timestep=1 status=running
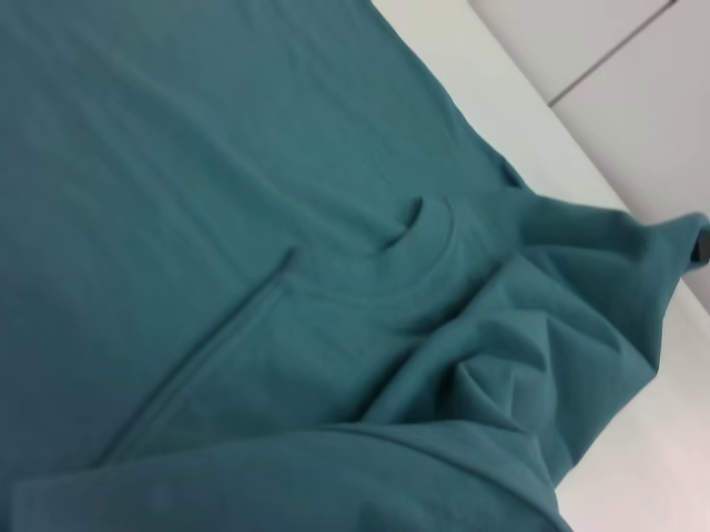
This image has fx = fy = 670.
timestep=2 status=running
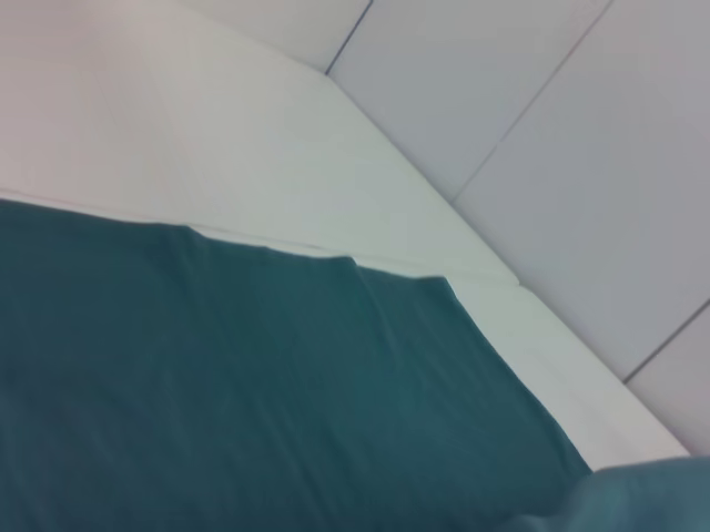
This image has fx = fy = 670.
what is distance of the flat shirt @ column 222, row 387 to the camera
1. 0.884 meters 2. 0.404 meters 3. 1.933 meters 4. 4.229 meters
2.
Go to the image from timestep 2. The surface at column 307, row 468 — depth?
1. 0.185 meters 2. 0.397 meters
2.
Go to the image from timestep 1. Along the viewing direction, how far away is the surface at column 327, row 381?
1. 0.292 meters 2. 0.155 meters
1.
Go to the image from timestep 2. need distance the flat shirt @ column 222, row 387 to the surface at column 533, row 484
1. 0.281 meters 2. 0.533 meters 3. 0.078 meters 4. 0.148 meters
1.
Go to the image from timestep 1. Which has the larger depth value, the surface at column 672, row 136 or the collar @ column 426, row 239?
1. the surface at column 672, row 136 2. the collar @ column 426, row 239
1.
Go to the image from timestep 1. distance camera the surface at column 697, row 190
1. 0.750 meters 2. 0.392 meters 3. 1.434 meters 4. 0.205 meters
1.
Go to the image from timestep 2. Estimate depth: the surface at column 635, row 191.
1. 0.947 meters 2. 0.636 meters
1.
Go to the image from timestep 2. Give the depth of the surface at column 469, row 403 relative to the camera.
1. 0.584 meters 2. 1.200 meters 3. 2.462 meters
1.
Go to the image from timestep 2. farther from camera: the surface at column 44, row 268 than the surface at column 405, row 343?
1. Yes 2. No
2.
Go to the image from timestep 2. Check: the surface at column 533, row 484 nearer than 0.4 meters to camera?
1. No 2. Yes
1.
